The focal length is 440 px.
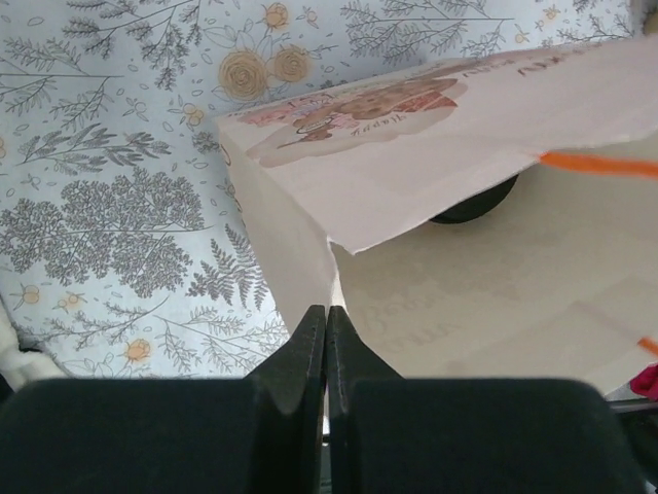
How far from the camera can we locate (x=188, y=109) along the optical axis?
35.9 cm

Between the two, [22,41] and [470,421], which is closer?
[470,421]

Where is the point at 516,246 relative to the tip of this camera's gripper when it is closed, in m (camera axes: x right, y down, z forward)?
(0.120, -0.021, 0.130)

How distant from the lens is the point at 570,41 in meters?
0.435

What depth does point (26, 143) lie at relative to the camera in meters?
0.335

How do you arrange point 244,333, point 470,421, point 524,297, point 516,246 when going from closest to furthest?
point 470,421 → point 524,297 → point 516,246 → point 244,333

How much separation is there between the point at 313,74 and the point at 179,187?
14.8cm

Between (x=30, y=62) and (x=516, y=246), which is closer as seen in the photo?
(x=516, y=246)

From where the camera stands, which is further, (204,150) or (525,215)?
(204,150)

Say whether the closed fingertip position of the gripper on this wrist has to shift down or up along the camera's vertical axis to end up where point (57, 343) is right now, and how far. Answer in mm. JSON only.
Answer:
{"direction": "down", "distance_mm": 59}

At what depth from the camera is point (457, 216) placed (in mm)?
317

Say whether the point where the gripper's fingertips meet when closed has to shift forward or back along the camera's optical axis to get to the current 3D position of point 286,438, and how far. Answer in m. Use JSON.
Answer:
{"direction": "back", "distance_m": 0.100}

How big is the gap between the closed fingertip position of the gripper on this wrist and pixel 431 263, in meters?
0.159

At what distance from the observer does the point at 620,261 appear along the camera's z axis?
0.778 feet

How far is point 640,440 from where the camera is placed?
20.51 inches

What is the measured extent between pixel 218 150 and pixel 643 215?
0.302 m

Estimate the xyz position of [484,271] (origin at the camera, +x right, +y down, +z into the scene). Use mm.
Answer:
(96, 15, 272)

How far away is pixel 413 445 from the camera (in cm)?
3.1

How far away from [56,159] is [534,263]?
0.351 m

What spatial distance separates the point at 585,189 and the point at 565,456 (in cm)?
27.7

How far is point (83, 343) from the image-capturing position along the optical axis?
14.60 inches

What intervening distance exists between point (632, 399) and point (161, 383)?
2.234 feet

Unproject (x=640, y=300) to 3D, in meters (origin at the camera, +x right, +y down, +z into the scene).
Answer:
(0.157, 0.027, 0.218)

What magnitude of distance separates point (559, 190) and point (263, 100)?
23.9 cm

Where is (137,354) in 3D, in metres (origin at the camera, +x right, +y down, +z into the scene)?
(-0.167, 0.093, 0.384)

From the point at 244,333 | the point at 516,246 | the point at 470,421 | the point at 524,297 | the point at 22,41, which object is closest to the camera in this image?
the point at 470,421

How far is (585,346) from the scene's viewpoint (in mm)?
211
